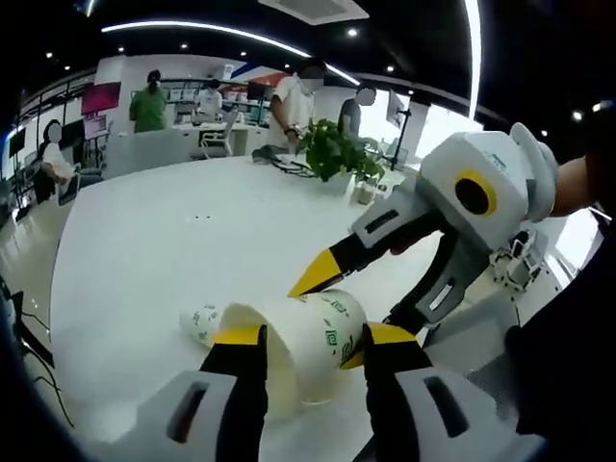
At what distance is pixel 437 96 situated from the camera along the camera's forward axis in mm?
3602

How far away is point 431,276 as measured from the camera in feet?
0.421

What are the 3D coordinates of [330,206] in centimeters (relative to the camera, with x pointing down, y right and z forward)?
(-9.1, 6.9, 77.0)

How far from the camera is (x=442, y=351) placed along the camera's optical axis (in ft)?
0.967

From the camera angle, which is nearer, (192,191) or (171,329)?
(171,329)

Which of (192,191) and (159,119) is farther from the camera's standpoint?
(159,119)

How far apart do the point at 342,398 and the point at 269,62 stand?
6387 millimetres

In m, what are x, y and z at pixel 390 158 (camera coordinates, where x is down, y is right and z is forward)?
(-0.800, 0.864, 2.041)

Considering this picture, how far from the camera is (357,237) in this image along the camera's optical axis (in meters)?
0.155

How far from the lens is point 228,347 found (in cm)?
7.9

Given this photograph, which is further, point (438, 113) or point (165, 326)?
point (438, 113)

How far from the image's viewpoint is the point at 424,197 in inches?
5.56

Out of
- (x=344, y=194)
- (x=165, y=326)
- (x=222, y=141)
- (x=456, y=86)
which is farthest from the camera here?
(x=456, y=86)

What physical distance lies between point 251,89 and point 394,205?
14.454 ft

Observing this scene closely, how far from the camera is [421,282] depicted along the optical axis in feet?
0.437

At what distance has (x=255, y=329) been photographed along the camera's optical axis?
98 millimetres

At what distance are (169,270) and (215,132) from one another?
2.638m

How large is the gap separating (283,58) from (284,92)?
14.993ft

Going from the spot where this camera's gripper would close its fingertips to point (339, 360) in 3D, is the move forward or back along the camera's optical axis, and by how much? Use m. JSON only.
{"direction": "back", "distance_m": 0.023}

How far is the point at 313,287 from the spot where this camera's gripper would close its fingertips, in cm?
2.8

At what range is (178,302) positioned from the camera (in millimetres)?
282

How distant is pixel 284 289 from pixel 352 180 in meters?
0.868

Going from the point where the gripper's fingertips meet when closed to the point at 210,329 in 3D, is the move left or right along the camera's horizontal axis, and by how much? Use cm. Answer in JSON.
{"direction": "left", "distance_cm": 13.1}

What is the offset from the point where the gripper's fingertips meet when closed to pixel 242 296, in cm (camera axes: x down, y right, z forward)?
(7.0, -12.5, 21.5)

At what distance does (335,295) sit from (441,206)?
0.102 meters

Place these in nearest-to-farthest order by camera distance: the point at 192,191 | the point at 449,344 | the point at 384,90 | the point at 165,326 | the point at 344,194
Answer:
the point at 165,326
the point at 449,344
the point at 192,191
the point at 344,194
the point at 384,90

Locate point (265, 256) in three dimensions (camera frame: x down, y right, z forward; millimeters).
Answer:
(59, -107, 450)
